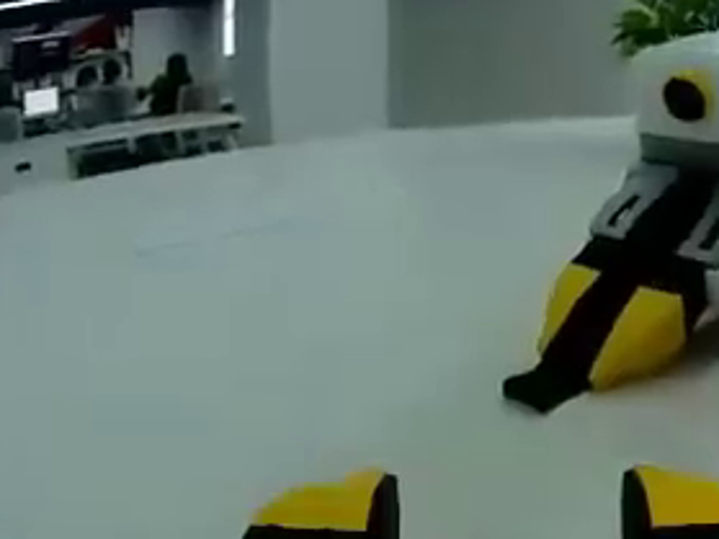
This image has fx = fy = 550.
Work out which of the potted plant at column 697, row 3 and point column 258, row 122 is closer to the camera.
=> It's the potted plant at column 697, row 3.
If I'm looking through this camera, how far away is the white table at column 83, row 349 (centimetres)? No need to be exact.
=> 27 cm.
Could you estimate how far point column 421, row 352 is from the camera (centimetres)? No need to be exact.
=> Looks like 25 cm.
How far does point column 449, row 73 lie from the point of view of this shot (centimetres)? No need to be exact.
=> 343 cm, roughly.
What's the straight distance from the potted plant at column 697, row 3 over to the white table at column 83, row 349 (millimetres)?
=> 940 mm or so.
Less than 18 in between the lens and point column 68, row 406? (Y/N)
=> Y
